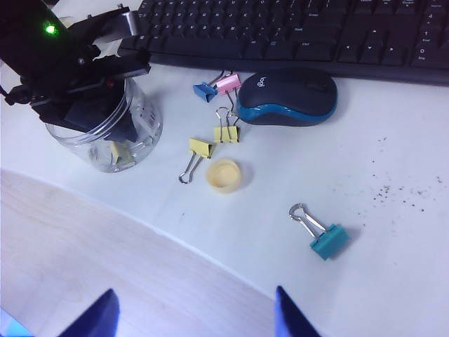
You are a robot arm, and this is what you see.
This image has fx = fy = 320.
<question>If the robot was trying to centre the clip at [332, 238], did its aim overshoot to the left?</question>
<answer>yes</answer>
<question>If the gripper must move toward the clip, should it shift right or left in this view?</question>
<answer>right</answer>
